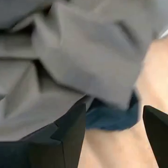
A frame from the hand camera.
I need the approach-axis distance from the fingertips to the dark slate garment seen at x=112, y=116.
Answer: 85 millimetres
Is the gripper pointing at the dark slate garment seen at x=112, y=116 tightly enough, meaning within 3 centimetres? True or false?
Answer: false
